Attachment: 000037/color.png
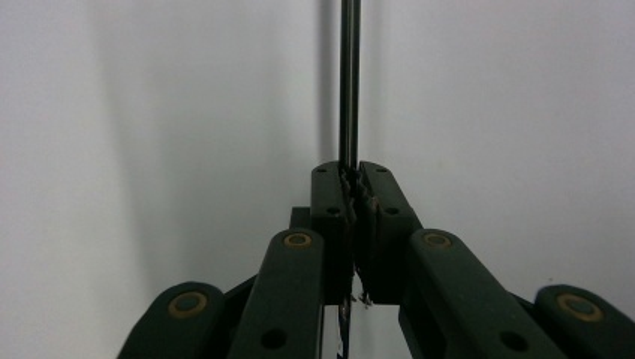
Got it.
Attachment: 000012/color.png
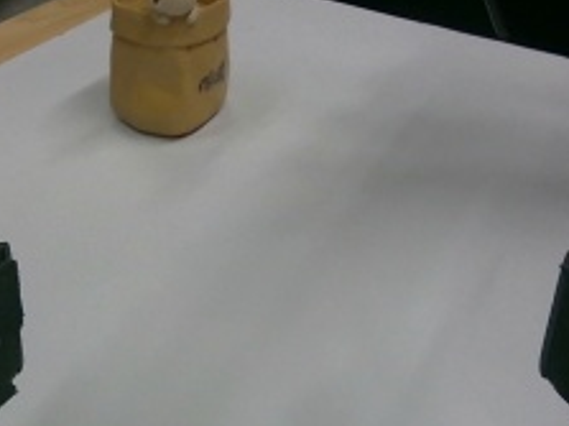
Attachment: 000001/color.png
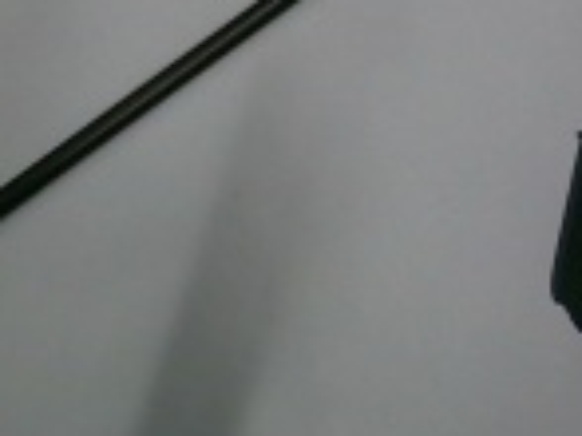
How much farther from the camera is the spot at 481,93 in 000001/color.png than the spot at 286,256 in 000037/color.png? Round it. 5 inches
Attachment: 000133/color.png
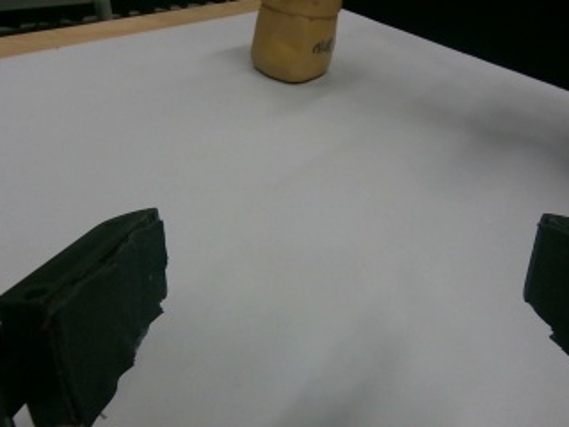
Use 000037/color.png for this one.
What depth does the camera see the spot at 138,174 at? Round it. 5 inches
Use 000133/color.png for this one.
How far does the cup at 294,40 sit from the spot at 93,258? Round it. 12 inches
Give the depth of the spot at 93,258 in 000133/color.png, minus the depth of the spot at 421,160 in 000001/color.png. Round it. -5 inches
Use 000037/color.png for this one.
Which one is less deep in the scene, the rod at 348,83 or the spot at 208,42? the rod at 348,83
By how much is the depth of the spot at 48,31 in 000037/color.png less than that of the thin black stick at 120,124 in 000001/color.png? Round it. 2 inches
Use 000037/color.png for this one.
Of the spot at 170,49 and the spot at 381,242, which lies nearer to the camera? the spot at 381,242
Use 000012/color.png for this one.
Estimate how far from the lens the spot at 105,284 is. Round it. 10 inches
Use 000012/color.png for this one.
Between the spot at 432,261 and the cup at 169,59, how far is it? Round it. 7 inches
